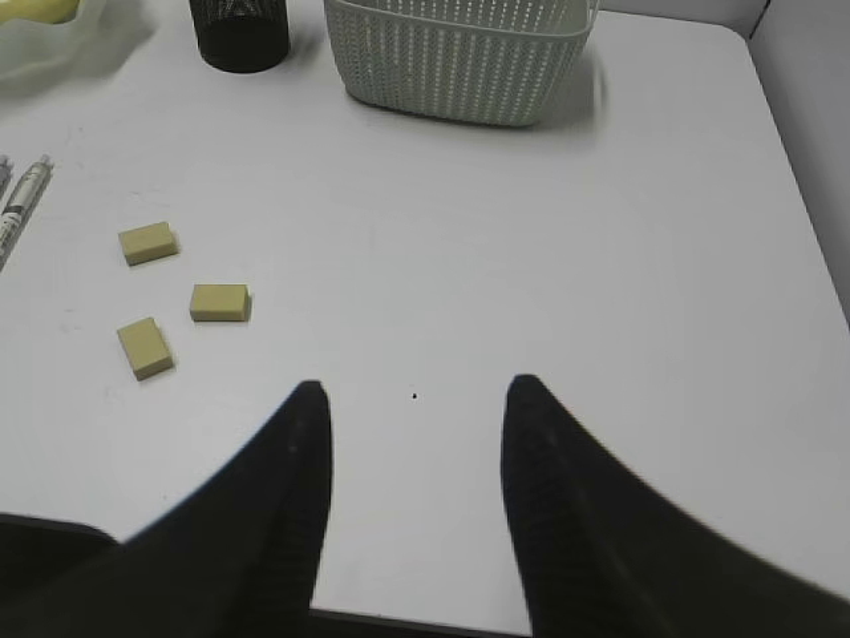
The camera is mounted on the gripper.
Please find the distance between the basket seen at (470, 60) and the gripper's fingertips. (in centimetres) Just the number.
=> 39.3
How far forward of the tool tip is the pen seen at (28, 192), along the tool axis? (in centimetres) Just the number.
=> 33.1
Right or left: which way to slide the gripper toward the pen seen at (28, 192)?
=> left
